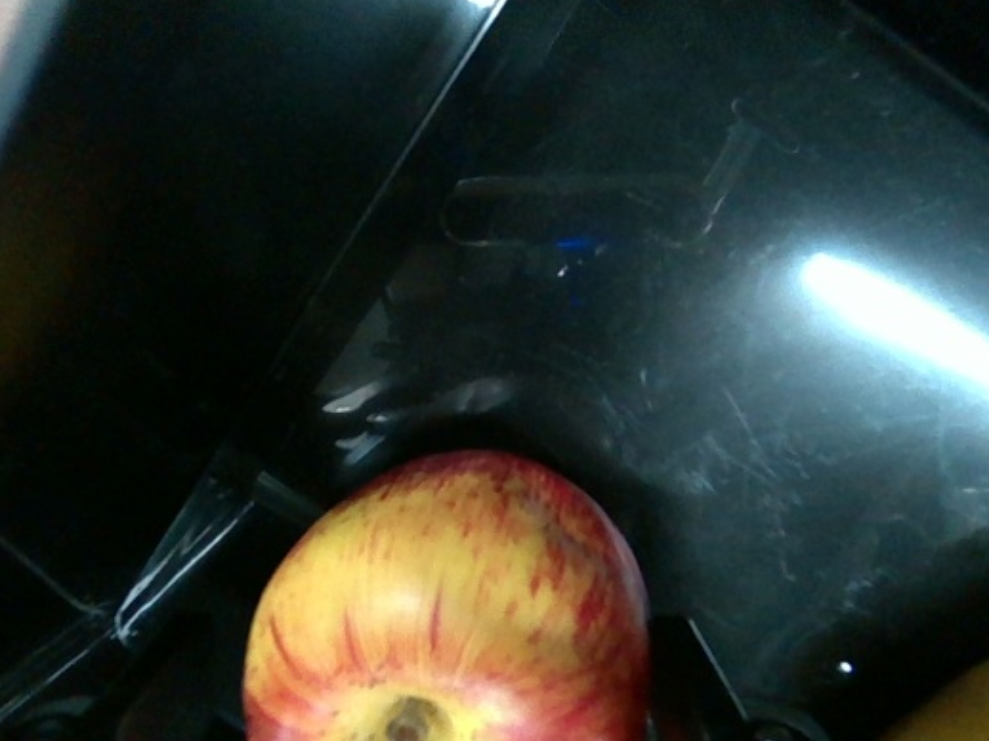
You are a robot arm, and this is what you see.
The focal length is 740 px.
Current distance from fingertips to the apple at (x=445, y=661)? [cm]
5 centimetres
